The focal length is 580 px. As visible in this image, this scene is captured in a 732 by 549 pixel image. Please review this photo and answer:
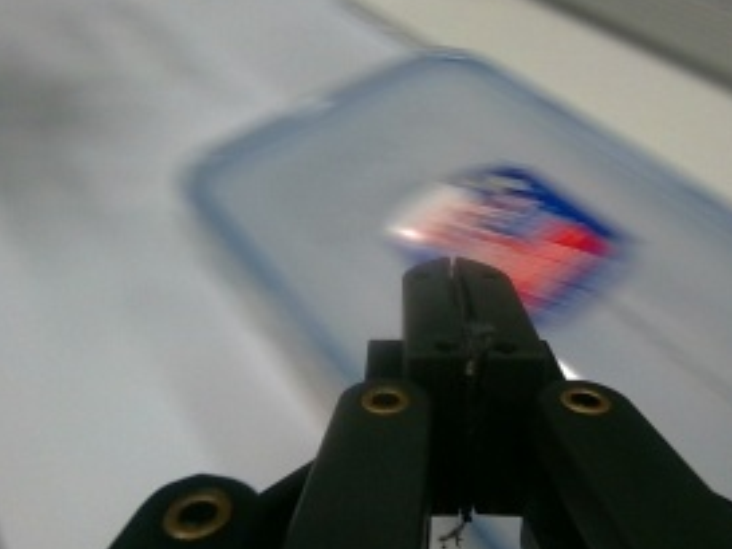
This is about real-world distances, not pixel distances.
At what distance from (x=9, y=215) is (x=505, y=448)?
10.87 inches

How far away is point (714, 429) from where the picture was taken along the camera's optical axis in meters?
0.190

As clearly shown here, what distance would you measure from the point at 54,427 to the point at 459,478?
17.7 centimetres

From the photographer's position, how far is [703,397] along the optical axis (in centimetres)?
19.7

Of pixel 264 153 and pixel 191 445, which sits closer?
pixel 191 445

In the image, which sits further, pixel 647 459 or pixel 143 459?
pixel 143 459

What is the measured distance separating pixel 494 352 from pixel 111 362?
7.24 inches

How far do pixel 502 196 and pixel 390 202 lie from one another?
0.171ft

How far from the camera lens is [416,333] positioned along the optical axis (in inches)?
3.35

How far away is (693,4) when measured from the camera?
0.341m

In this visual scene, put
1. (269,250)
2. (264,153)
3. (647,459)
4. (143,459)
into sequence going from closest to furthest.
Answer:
(647,459)
(143,459)
(269,250)
(264,153)

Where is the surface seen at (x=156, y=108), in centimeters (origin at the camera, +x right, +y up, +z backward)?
(-11.4, 9.1, -32.7)

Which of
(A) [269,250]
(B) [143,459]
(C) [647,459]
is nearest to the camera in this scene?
(C) [647,459]

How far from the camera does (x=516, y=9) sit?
347 millimetres

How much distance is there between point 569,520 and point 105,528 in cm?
16.6

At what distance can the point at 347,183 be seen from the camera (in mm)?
278

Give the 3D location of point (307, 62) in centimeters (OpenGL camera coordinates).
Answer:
(-3.4, 12.5, -34.8)

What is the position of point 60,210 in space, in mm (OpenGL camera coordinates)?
(-142, 30, -278)

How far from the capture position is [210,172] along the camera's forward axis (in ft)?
0.949

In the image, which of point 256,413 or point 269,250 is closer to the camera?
point 256,413

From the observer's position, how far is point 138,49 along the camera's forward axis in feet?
1.206

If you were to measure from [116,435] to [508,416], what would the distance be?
6.59 inches

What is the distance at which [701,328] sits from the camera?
0.215 metres
